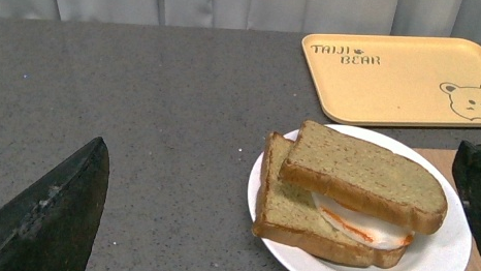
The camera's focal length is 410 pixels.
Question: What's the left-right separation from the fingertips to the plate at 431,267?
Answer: 5.9 in right.

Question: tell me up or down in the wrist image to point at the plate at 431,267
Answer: Down.

